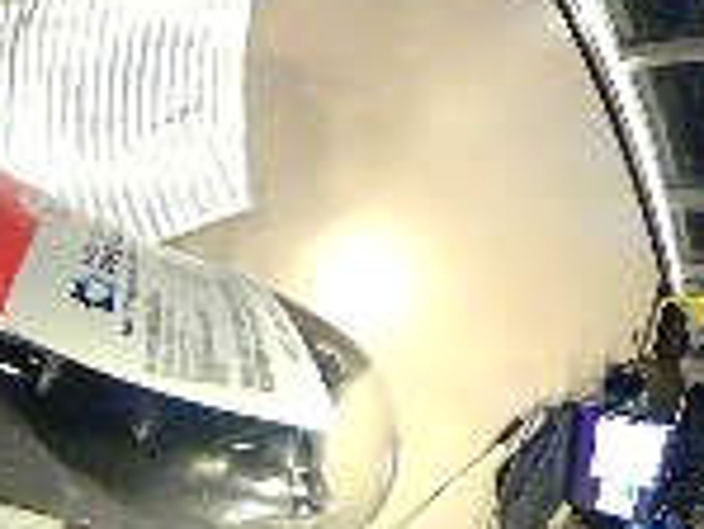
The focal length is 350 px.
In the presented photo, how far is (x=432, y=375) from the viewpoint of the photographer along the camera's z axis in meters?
0.42

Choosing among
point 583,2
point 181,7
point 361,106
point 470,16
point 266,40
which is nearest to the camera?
point 181,7

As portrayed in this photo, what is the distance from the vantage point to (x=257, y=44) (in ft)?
0.92

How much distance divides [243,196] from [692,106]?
4016 millimetres

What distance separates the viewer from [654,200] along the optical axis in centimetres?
180.4

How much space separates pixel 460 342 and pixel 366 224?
21.0 centimetres

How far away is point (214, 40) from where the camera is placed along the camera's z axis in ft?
0.83

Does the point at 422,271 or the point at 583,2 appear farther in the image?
the point at 583,2

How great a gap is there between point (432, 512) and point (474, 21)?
0.71 meters

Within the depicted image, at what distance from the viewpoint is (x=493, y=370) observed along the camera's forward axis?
49.1 cm

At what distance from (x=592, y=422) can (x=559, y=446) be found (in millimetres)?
89

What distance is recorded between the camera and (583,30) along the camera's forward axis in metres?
1.14

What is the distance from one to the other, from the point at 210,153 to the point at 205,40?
3.61 inches

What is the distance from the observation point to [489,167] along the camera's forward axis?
43.6 centimetres

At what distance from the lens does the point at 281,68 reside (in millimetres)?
292

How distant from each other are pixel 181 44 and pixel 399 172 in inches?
9.29

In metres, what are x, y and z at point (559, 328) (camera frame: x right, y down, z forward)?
(0.383, 0.124, 0.585)

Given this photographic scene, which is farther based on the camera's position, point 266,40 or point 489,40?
point 489,40

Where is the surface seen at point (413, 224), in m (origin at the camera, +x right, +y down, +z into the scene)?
(0.066, -0.044, 0.385)

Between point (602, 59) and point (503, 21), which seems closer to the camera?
point (503, 21)

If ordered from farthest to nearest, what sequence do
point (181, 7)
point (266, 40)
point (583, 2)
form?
point (583, 2)
point (266, 40)
point (181, 7)

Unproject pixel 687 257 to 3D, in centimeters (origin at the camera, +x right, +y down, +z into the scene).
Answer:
(331.0, -5.3, 254.5)

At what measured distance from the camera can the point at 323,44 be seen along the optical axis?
12.09 inches
